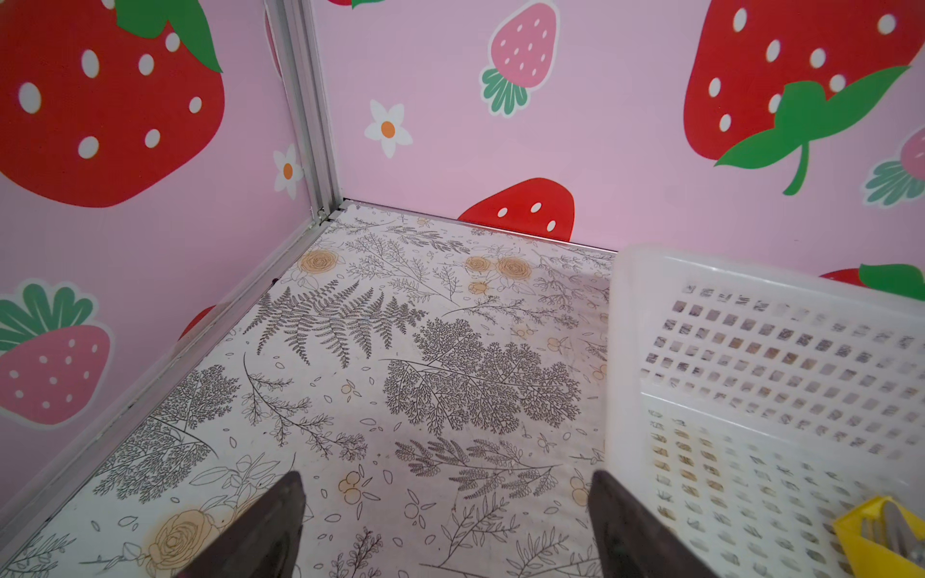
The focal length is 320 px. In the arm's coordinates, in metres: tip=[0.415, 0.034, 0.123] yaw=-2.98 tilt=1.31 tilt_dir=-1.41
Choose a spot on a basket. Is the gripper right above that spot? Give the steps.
Basket: at (766, 392)
Going straight down, the gripper lands: below the picture
Error right in the picture ≈ 0.235 m
Error up in the picture ≈ 0.097 m
Picture right, in the arm's axes = (cos(yaw), sin(yaw)) = (cos(-2.98), sin(-2.98)) = (-0.987, -0.161)
Picture up, in the arm's axes = (-sin(yaw), cos(yaw)) = (0.161, -0.987)
Move = error right × picture right + error up × picture up = 0.235 × (-0.987, -0.161) + 0.097 × (0.161, -0.987) = (-0.216, -0.134) m
Goal = tip + move = (0.415, 0.034) + (-0.216, -0.134) = (0.199, -0.100) m
Distance to move = √((-0.216)² + (-0.134)²) = 0.254 m
Lined up (within 0.02 m)? 0.254 ≥ 0.02, so no
